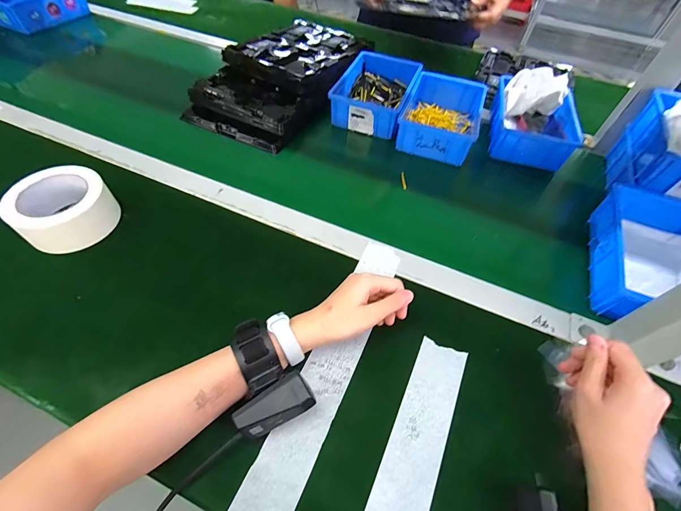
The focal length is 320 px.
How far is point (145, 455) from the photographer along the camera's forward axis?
0.881 ft

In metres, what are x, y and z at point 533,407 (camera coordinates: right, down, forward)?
(0.203, 0.160, 0.342)

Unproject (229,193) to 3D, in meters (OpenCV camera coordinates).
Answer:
(-0.173, -0.097, 0.510)

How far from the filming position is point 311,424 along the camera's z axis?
32.2cm

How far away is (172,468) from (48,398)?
0.504ft

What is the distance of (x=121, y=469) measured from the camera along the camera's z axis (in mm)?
255

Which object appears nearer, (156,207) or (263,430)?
(263,430)

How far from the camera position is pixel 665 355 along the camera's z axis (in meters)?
0.342

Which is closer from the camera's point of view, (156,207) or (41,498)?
(41,498)

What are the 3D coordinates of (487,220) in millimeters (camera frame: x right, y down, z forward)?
(305, -73, 673)

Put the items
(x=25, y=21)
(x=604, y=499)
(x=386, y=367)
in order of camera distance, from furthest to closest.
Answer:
(x=25, y=21) > (x=386, y=367) > (x=604, y=499)

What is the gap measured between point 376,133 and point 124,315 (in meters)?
0.502

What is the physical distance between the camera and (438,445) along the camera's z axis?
0.315 m

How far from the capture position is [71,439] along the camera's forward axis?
9.98 inches

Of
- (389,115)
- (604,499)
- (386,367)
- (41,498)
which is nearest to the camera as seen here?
(41,498)

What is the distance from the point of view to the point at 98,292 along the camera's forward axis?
0.388 m

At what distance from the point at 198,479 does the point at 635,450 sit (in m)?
0.364

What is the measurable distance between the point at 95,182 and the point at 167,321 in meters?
0.220

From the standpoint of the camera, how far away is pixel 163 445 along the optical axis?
27.9cm

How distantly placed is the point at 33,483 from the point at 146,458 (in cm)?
6.9

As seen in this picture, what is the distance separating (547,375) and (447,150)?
0.379 m

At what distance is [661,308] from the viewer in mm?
329

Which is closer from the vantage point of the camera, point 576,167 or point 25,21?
point 576,167
